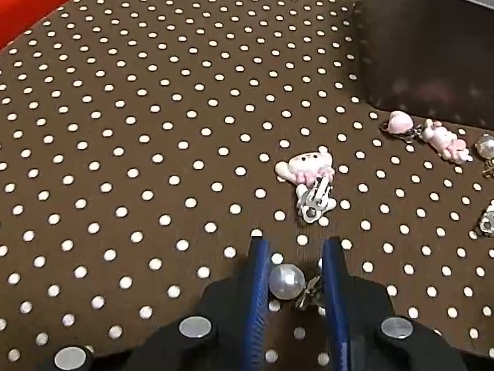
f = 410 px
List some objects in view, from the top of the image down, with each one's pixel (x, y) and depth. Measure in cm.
1. pink cartoon earring: [444, 141], 18.1 cm
2. pink cartoon earring: [313, 174], 15.8 cm

